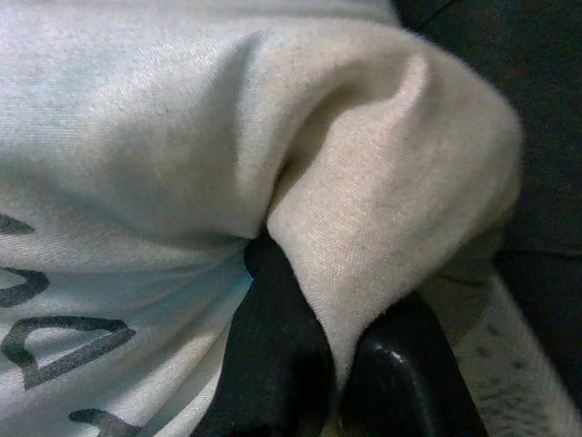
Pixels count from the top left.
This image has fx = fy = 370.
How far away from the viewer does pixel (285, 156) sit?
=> About 65 mm from the camera.
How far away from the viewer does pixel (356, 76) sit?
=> About 61 mm from the camera.
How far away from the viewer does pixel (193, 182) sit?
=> About 63 mm from the camera.
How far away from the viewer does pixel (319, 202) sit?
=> About 60 mm from the camera.
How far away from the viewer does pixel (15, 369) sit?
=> About 86 mm from the camera.
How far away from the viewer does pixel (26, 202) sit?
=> About 65 mm from the camera.
